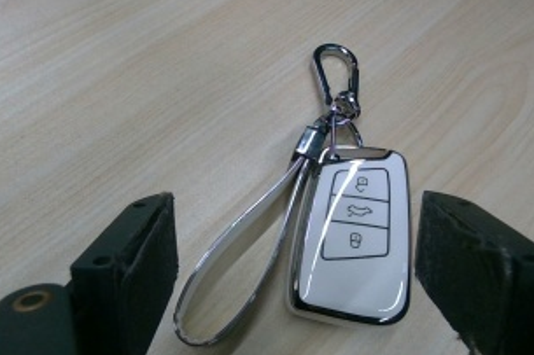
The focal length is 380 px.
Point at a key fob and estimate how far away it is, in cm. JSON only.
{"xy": [349, 270], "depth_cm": 12.4}
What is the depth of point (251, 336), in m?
0.126
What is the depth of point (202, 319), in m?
0.127
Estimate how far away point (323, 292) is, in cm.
12.2
